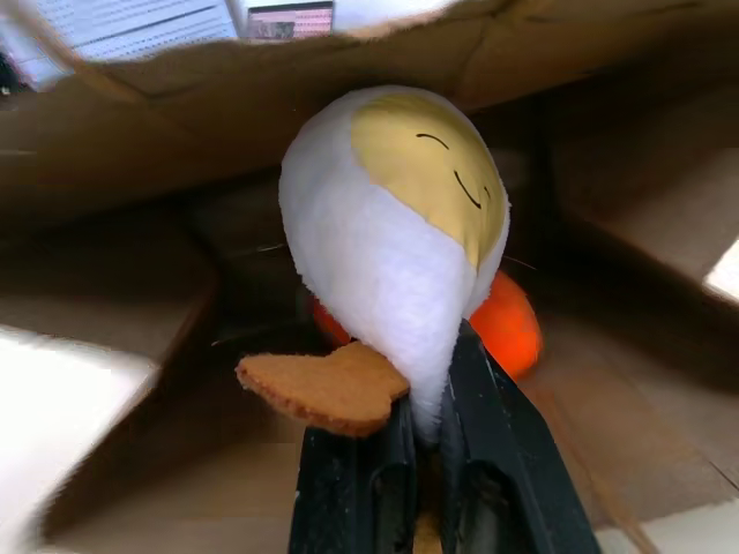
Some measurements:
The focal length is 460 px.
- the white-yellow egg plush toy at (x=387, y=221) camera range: 7.0 centimetres.
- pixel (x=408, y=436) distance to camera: 6.1 centimetres.
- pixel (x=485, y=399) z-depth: 6.4 centimetres.
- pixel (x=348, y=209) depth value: 7.5 centimetres.
